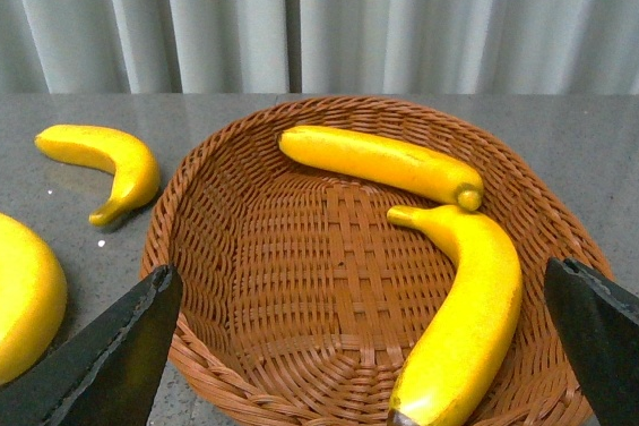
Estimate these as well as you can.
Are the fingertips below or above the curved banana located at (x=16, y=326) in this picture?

Above.

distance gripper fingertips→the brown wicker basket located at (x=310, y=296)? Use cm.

Approx. 20.5 centimeters.

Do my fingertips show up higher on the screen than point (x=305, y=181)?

No.

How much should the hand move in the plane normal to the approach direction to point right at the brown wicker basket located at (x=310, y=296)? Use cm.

Left 1.0 centimeters; down 15.0 centimeters.

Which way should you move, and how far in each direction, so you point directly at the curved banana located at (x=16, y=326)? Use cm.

Left 17.1 centimeters; down 12.7 centimeters.

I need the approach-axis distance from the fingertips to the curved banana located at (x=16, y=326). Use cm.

Approx. 9.3 centimeters.

